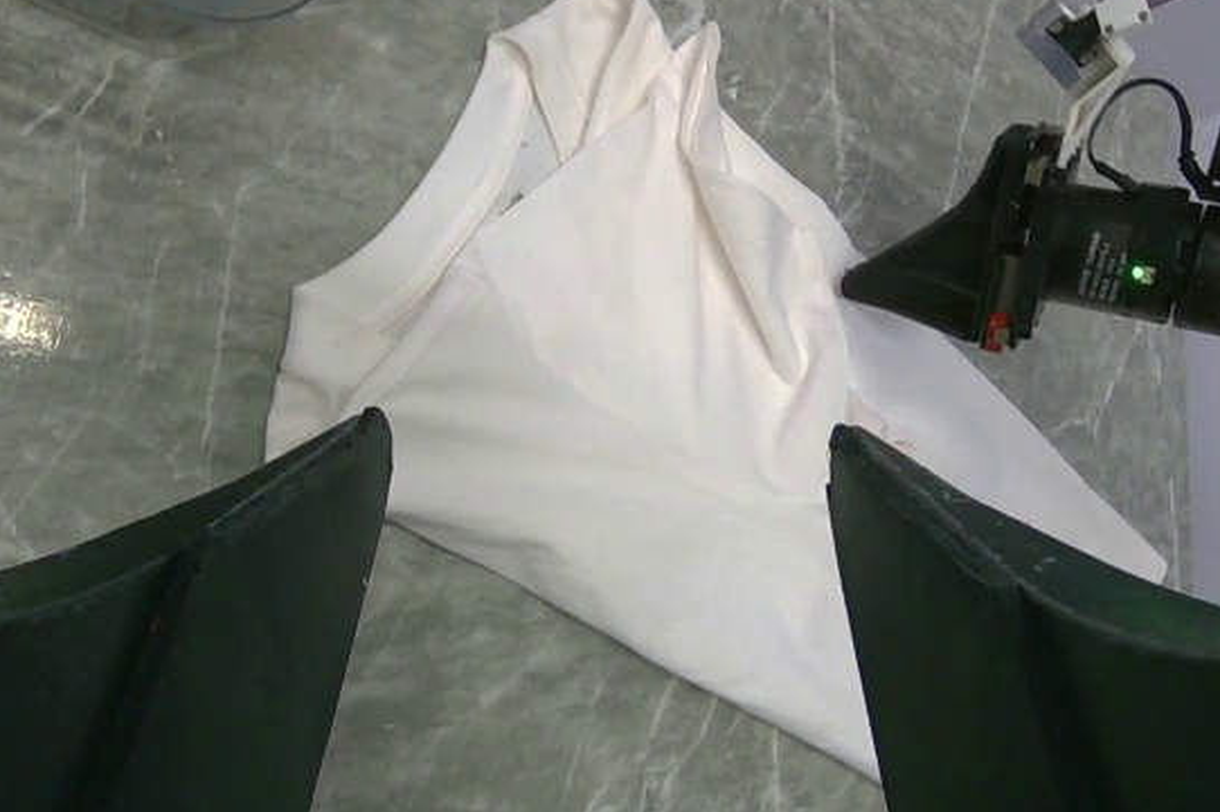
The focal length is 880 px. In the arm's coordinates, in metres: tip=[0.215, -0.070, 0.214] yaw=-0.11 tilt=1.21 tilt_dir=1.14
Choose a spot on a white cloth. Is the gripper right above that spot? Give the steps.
White cloth: at (604, 340)
Going straight down, the gripper lands at: (252, 483)
Error right in the picture ≈ 0.142 m
Error up in the picture ≈ 0.069 m
Picture right, in the arm's axes = (cos(yaw), sin(yaw)) = (cos(-0.11), sin(-0.11)) = (0.994, -0.110)
Picture up, in the arm's axes = (-sin(yaw), cos(yaw)) = (0.110, 0.994)
Move = error right × picture right + error up × picture up = 0.142 × (0.994, -0.110) + 0.069 × (0.110, 0.994) = (0.149, 0.053) m
New position = tip + move = (0.215, -0.070) + (0.149, 0.053) = (0.364, -0.017) m
Length of the move = √(0.149² + 0.053²) = 0.158 m
Lined up (within 0.02 m)? 0.158 ≥ 0.02, so no
